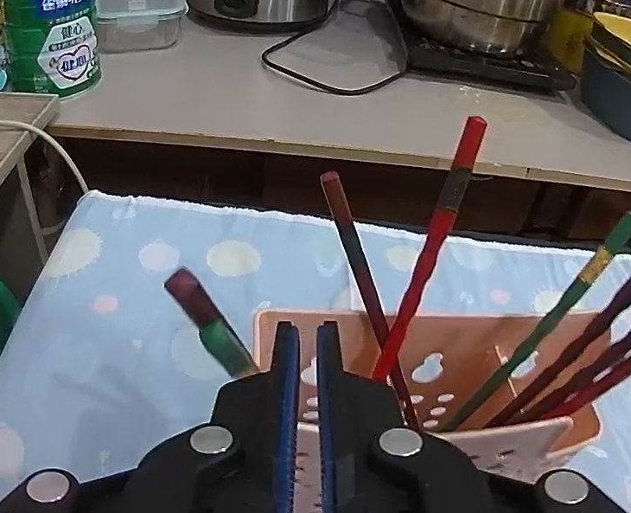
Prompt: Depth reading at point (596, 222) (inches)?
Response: 31.5 inches

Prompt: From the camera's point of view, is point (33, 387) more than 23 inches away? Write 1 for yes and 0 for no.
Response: 0

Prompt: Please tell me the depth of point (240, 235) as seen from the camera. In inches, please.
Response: 18.5 inches

